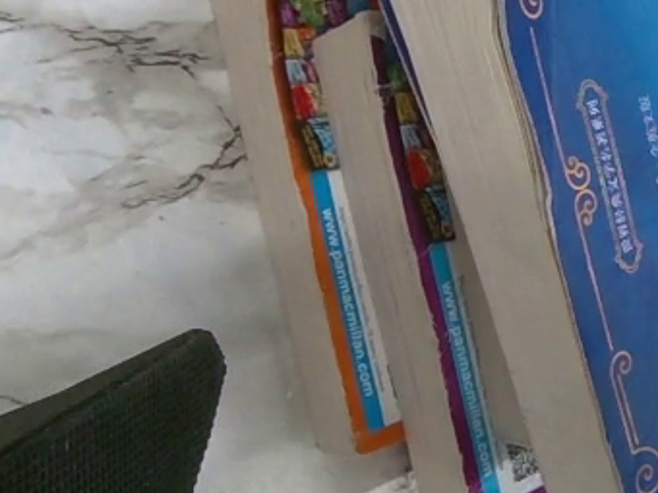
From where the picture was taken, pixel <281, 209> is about 22 centimetres away.
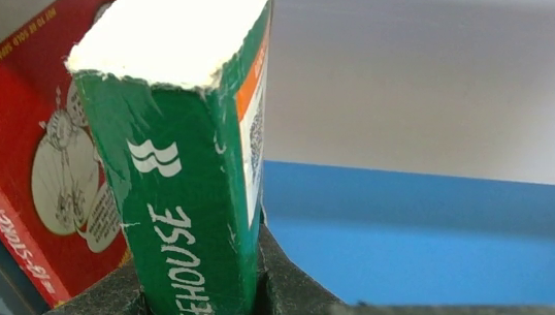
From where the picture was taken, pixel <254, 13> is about 7 centimetres away.
